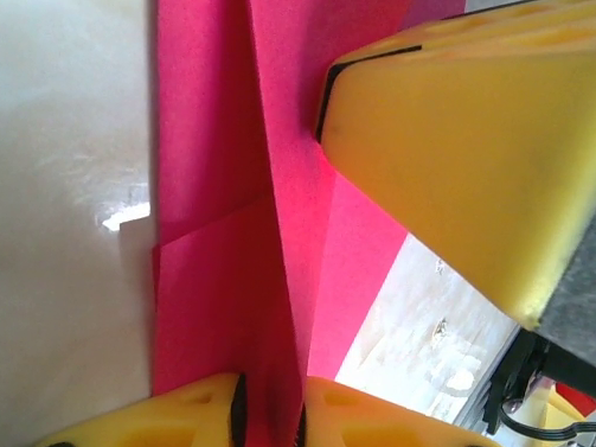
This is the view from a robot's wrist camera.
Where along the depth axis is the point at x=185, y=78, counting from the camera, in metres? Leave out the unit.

0.06

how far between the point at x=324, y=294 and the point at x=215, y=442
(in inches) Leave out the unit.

2

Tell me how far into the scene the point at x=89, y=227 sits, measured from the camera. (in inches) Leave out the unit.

2

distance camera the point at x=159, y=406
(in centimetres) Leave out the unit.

7

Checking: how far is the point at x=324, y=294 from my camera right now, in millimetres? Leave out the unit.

111

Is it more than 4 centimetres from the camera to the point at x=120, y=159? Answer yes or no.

yes

